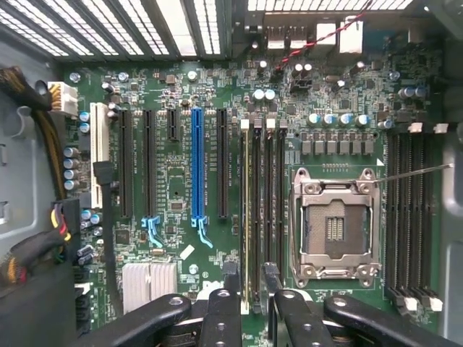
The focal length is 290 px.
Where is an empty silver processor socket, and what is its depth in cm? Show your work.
Location: (334, 228)
Edge pixels: (334, 179), (335, 278)
Size in pixels = √((335 - 334)² + (278 - 179)²) = 99 px
Physical size ≈ 8.4 cm
Depth = focal length · physical size / size in pixels = 290 · 8.4 / 99 = 24.6 cm
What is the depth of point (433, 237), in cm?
24.1
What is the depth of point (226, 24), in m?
0.182
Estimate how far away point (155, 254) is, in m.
0.242
